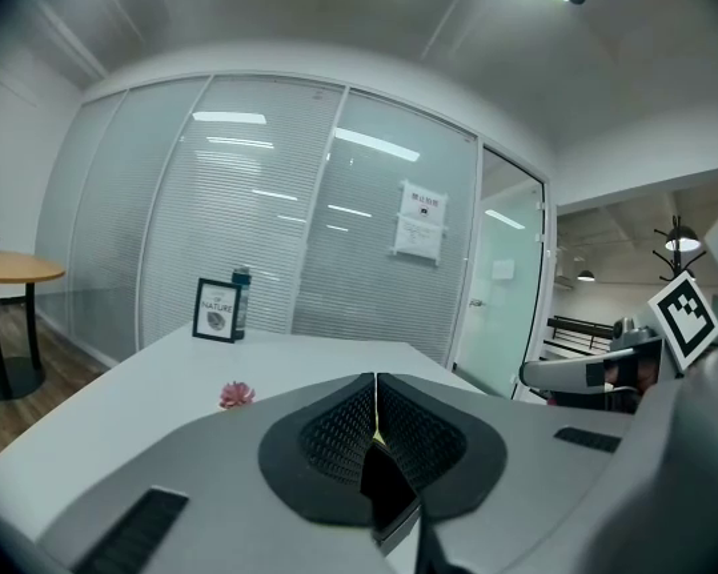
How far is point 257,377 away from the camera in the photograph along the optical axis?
479mm

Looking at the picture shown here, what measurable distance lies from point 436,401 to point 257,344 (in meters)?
0.744

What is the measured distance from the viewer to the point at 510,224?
1.652 meters

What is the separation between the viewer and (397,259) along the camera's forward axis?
1208 mm

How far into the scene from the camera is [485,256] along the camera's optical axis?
1.892 meters

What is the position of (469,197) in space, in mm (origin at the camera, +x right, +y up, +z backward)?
(800, 647, -1251)

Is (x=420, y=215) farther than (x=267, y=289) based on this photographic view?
Yes

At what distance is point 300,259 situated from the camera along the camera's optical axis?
1.108 m

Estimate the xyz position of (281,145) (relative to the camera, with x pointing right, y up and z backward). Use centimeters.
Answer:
(-50.0, 87.4, -105.8)

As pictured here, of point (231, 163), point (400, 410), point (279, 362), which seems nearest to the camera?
point (400, 410)

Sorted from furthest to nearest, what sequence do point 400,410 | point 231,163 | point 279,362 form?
point 231,163
point 279,362
point 400,410

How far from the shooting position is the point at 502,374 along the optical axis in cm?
156.9

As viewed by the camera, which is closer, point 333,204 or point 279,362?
point 279,362

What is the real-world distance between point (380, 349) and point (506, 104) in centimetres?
255.3

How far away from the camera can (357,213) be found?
115.5cm

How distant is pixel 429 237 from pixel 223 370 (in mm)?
1239

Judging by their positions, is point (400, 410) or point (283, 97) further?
point (283, 97)

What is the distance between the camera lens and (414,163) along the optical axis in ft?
3.872

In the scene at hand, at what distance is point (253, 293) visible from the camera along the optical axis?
109.5 cm

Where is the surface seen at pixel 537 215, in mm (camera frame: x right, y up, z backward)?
(1725, 682, -1453)

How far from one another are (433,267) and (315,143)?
1107mm

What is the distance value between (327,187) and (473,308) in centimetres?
189.1

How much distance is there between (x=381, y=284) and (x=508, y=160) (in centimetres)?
163.4
